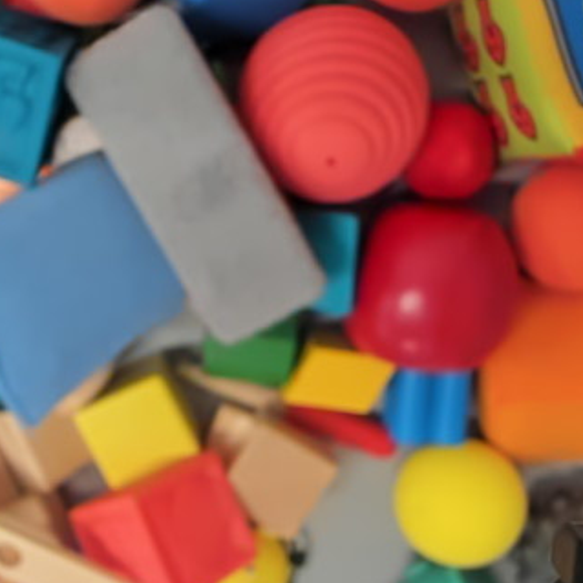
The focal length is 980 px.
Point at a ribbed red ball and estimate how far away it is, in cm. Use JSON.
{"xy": [335, 103], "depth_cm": 35.6}
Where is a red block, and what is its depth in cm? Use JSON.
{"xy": [169, 529], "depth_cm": 40.4}
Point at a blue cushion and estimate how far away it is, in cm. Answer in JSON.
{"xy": [50, 280], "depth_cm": 37.3}
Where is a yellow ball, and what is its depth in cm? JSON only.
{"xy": [461, 503], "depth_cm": 42.2}
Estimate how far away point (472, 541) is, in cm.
42.2
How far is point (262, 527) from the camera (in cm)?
44.5
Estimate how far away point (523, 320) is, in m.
0.420
